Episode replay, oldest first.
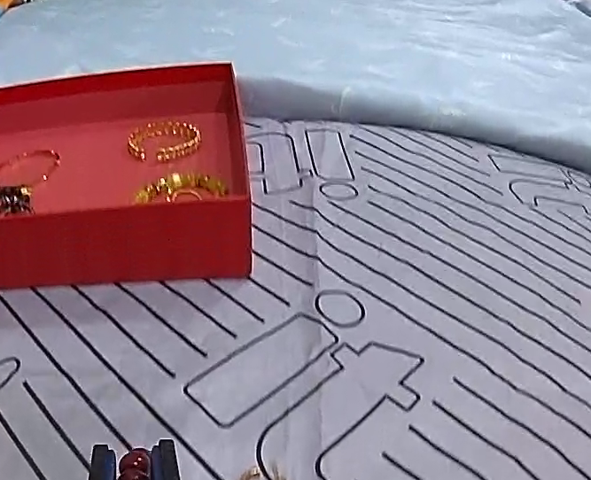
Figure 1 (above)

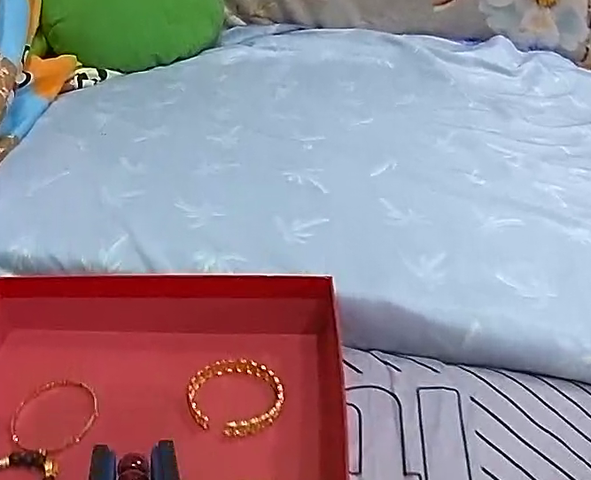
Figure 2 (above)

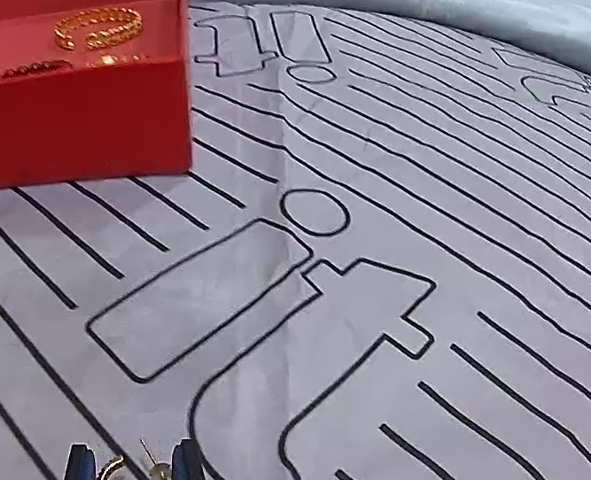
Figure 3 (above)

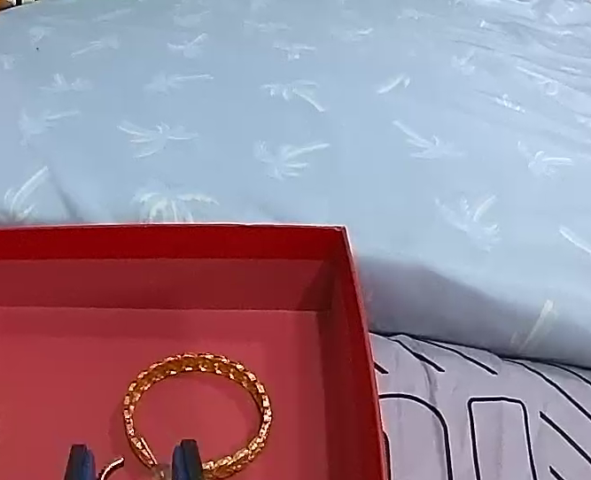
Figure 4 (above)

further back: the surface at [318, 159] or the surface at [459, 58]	The surface at [459, 58]
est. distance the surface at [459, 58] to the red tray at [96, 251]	38 cm
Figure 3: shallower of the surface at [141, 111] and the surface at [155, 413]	The surface at [155, 413]
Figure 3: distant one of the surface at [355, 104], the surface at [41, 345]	The surface at [355, 104]
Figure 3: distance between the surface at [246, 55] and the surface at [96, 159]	14 cm
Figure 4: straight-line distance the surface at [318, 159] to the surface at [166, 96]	13 cm
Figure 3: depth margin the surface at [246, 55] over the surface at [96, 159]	10 cm
